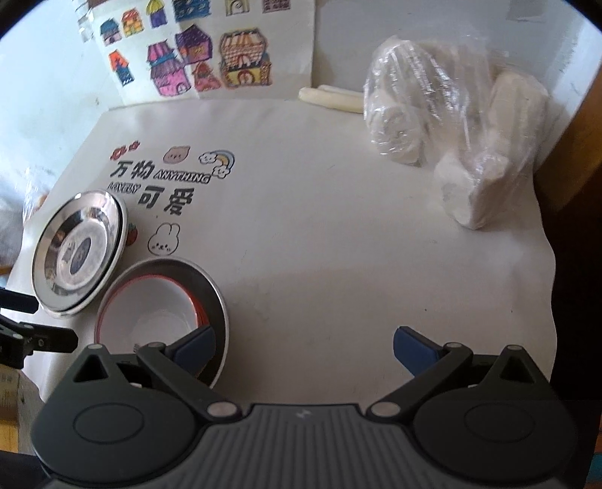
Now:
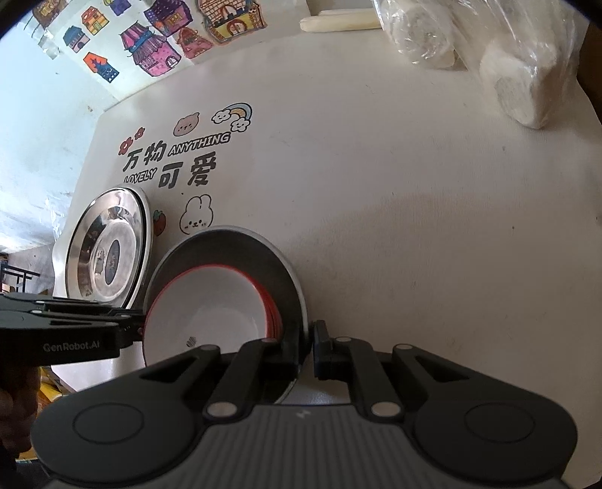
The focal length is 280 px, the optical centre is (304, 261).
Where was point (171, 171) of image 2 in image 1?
[152, 193]
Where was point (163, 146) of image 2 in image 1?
[151, 166]
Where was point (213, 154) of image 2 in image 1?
[191, 191]
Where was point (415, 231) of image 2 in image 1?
[339, 298]
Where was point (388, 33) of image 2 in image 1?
[367, 123]
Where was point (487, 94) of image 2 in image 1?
[436, 194]
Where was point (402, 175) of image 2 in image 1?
[340, 250]
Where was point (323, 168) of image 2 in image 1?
[277, 230]
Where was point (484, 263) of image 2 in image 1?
[392, 335]
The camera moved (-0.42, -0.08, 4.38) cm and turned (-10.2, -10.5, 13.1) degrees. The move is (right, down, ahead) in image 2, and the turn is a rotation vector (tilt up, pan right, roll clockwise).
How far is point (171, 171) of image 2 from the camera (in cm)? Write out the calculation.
In image 1: (152, 193)
Lens distortion: too large to triangulate
Depth by eye ≈ 27.5 cm
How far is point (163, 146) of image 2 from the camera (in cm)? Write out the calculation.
In image 1: (151, 166)
Lens distortion: too large to triangulate
Depth by eye ≈ 29.3 cm
